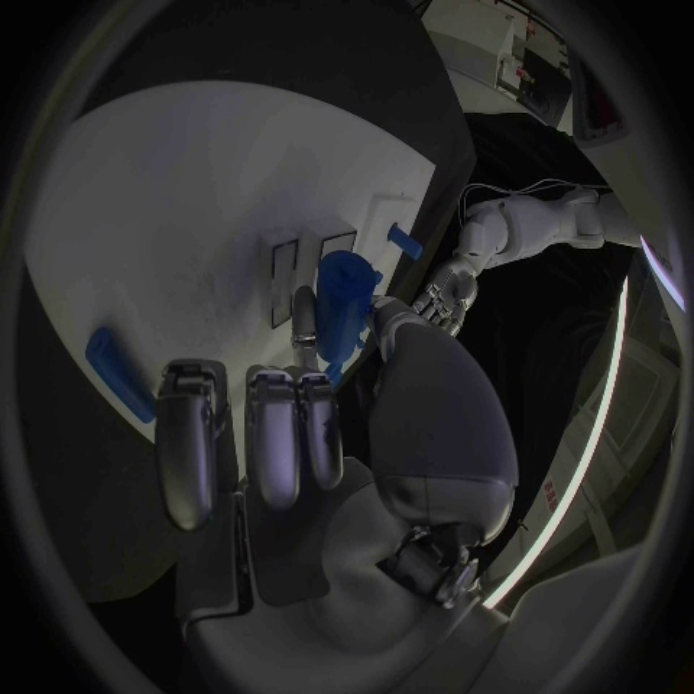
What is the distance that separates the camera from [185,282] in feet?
0.25

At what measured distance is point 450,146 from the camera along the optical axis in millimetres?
227

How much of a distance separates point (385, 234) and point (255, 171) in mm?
179

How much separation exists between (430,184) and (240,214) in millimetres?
298

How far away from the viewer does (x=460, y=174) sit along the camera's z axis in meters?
0.35

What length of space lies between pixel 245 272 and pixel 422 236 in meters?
0.40

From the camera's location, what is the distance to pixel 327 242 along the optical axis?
122 millimetres

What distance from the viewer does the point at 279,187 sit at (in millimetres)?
90

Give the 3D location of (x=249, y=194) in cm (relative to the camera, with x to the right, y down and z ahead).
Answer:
(-4.6, -6.1, 7.9)

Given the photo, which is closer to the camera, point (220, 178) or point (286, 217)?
point (220, 178)

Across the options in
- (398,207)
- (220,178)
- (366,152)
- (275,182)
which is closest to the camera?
(220,178)

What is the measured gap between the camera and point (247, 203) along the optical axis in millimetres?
81

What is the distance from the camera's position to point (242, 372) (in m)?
0.15

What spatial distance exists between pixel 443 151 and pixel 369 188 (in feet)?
0.64

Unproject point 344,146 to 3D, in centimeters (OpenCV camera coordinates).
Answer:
(0.2, -10.6, 10.3)

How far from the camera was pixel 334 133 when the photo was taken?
0.09 meters

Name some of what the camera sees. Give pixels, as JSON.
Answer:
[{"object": "blue block", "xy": [346, 307]}]

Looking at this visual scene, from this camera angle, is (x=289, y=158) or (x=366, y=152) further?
(x=366, y=152)
